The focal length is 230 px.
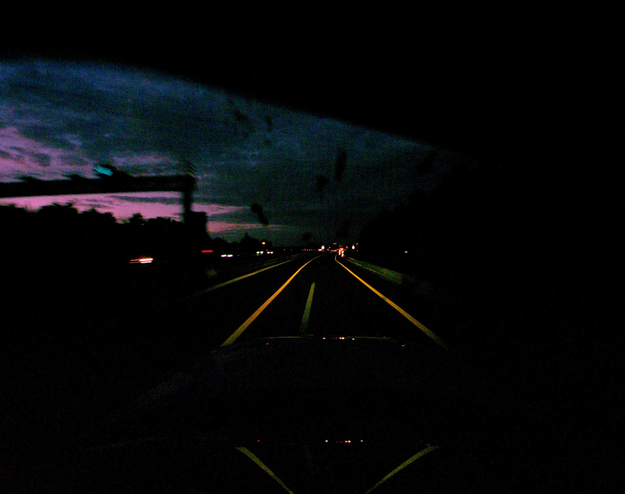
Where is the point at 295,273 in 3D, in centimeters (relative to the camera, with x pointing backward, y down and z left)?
(-1451, 170, 133)

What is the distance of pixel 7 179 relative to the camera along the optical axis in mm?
18129

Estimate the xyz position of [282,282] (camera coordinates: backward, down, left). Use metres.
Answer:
(-10.57, 1.65, 1.56)

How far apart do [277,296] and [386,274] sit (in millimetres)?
5850

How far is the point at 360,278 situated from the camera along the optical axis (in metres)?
11.6

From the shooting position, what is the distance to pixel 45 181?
59.3 ft

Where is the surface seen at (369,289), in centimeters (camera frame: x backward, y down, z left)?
(-864, 160, -196)

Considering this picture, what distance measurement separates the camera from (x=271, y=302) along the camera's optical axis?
21.9 feet

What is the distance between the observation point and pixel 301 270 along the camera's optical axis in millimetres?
16167

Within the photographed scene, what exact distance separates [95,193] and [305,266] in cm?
1658

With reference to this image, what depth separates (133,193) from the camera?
17.7 meters

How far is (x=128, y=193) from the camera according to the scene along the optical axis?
17.7 meters

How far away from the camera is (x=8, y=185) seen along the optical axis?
17.2 m

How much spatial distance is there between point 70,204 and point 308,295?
6572 cm

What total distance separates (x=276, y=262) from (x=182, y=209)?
10.6m

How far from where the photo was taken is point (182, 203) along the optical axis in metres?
16.8

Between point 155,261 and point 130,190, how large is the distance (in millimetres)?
18465
